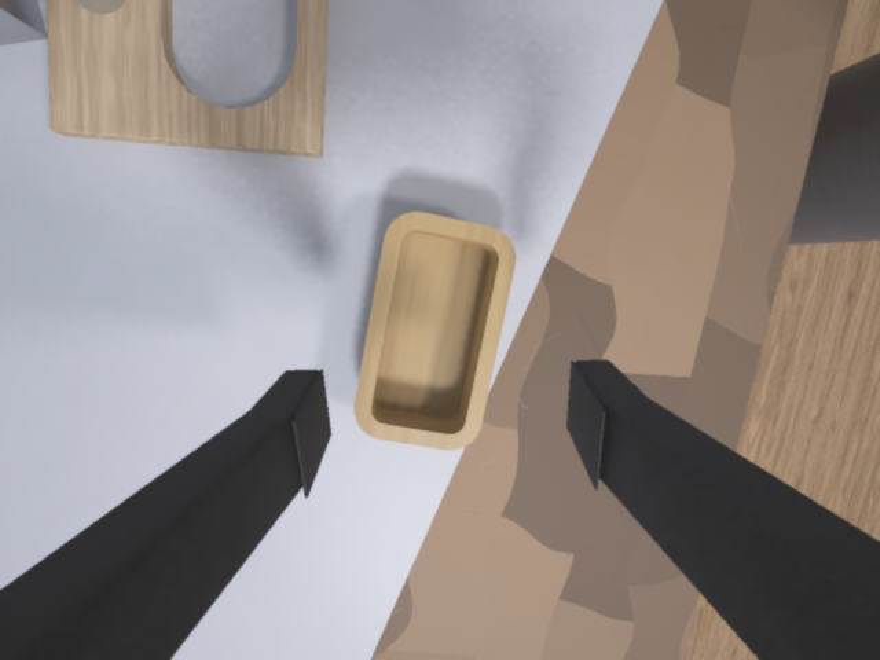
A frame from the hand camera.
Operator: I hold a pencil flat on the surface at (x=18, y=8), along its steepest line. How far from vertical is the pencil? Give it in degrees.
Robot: ~0°
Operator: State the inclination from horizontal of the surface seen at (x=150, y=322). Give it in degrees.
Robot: ~0°
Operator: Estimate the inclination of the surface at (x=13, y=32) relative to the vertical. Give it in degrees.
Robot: ~0°
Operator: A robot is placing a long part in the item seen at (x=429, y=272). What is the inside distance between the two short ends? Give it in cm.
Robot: ~6.6 centimetres
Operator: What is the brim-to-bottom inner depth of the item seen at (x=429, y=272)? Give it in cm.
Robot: ~1.7 centimetres
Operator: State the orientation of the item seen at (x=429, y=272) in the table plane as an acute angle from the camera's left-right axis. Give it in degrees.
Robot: ~79°
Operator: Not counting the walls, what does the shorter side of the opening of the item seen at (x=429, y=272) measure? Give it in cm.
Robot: ~3.3 centimetres
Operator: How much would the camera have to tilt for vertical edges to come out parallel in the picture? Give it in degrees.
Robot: ~81°
